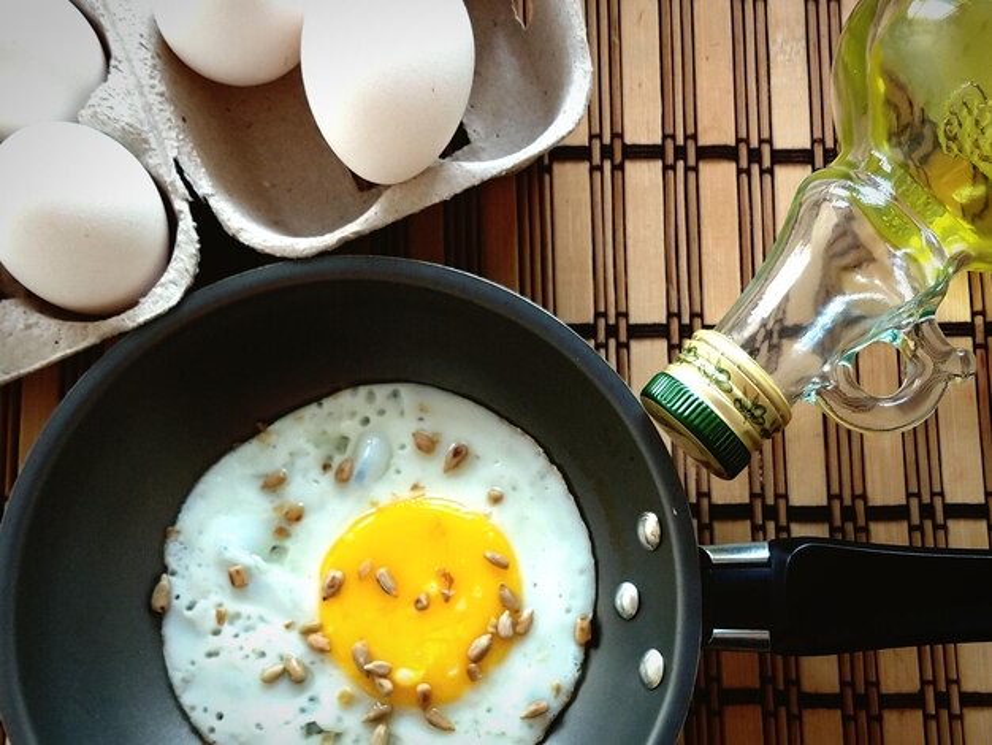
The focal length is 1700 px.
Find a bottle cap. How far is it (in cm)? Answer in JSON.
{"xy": [717, 403], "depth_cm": 40.5}
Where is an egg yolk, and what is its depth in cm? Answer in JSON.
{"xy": [419, 596], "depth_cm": 44.6}
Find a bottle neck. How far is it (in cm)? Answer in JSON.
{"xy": [837, 281], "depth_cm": 42.4}
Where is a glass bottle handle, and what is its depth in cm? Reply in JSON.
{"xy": [913, 389], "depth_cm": 43.6}
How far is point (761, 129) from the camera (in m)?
0.479
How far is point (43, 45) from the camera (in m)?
0.428
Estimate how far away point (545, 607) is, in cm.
45.1
